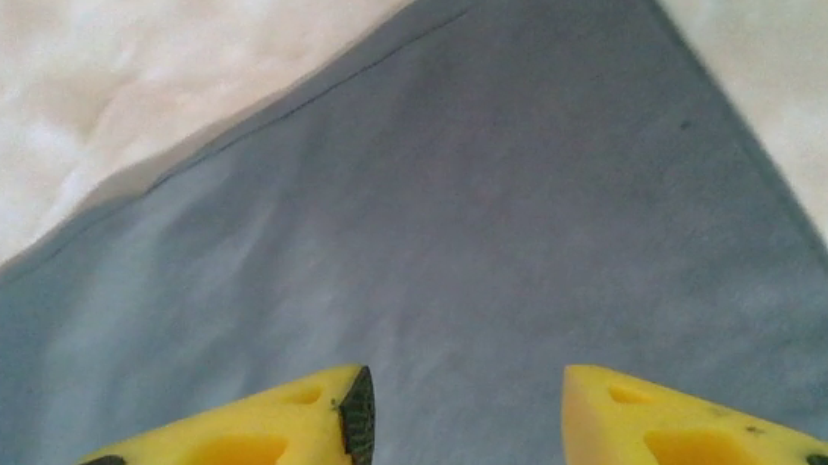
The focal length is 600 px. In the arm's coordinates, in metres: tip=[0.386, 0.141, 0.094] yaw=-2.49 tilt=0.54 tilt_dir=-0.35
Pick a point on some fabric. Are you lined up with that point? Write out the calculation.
Fabric: pixel (517, 190)
Spot straight below the gripper: (551, 293)
Offset right in the picture ≈ -0.010 m
Offset up in the picture ≈ 0.030 m
Picture right, in the arm's axes = (cos(yaw), sin(yaw)) = (cos(-2.49), sin(-2.49)) = (-0.795, -0.606)
Picture up, in the arm's axes = (-sin(yaw), cos(yaw)) = (0.606, -0.795)
Move = offset right × picture right + offset up × picture up = -0.010 × (-0.795, -0.606) + 0.030 × (0.606, -0.795) = (0.026, -0.018) m
New position = tip + move = (0.386, 0.141) + (0.026, -0.018) = (0.412, 0.123) m
Length of the move = √(0.026² + (-0.018)²) = 0.032 m
Lined up (within 0.02 m)? 0.032 ≥ 0.02, so no
